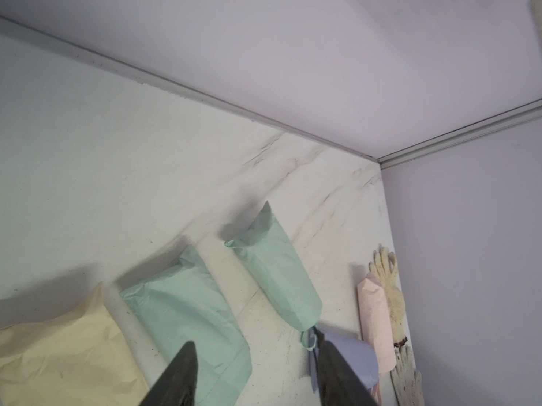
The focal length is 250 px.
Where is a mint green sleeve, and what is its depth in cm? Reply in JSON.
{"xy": [262, 247], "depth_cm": 32.0}
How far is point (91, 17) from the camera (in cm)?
24.6
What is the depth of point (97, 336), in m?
0.20
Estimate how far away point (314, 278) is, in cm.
44.4
